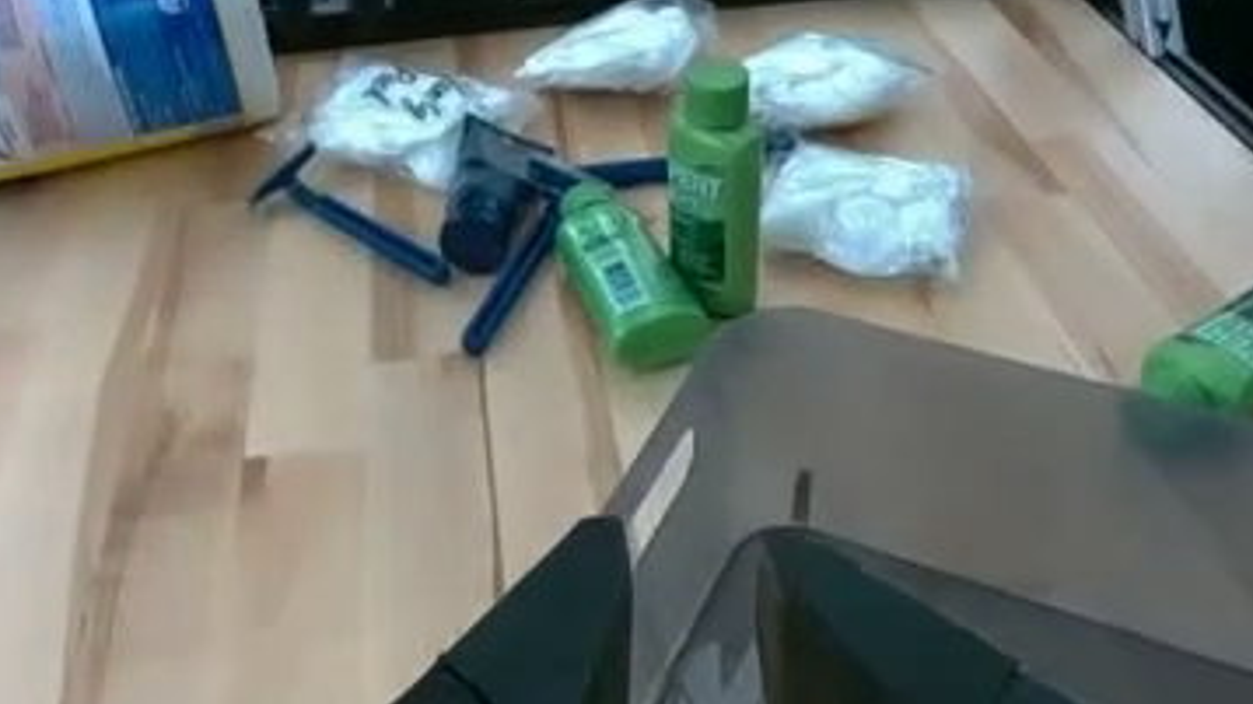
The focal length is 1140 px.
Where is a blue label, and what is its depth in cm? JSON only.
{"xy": [155, 26], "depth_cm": 50.0}
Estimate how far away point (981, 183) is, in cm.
51.0
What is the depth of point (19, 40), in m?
0.484
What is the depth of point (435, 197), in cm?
51.7
